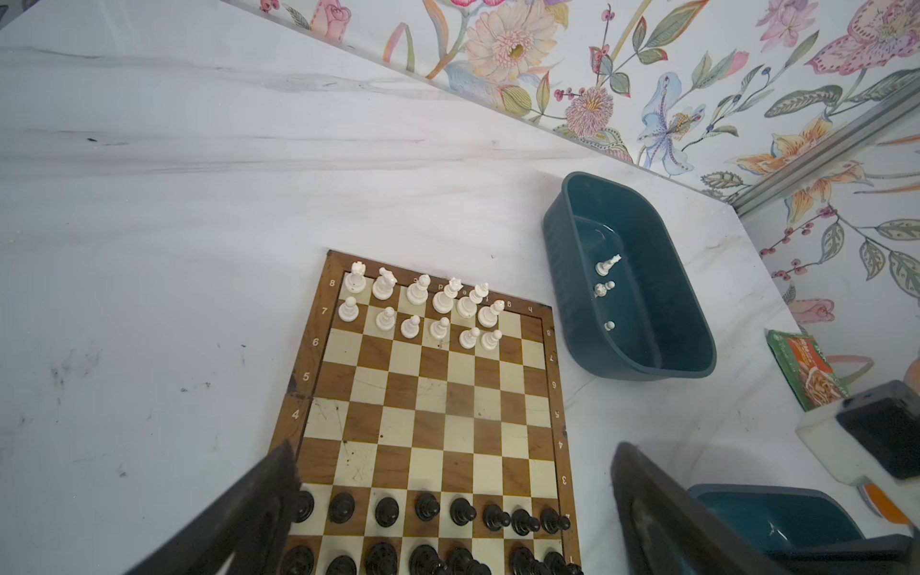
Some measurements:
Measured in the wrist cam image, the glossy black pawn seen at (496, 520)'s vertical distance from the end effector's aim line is 16.3 centimetres down.
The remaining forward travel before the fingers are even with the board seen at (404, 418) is 11.8 centimetres.
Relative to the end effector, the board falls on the left.
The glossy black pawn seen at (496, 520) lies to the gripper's right.
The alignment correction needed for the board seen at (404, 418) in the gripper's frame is 3.8 centimetres left and 11.5 centimetres down.
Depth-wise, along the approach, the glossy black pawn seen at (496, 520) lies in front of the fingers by 7.4 centimetres.
